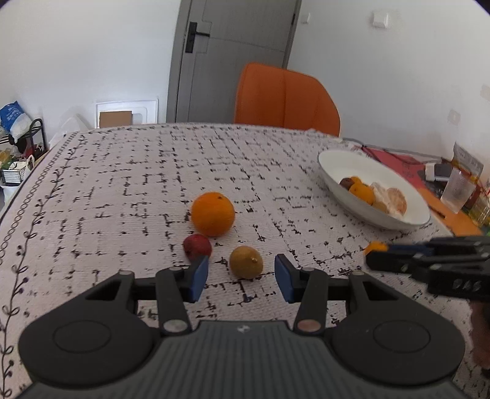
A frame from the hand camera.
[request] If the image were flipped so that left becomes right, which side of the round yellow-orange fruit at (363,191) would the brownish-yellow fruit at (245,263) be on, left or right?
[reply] Right
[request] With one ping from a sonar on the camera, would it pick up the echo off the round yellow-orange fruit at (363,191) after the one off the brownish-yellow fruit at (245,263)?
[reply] Yes
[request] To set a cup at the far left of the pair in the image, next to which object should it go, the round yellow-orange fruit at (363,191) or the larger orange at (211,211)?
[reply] The larger orange
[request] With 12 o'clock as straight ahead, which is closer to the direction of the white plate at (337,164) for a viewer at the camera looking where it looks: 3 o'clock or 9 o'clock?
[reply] 3 o'clock
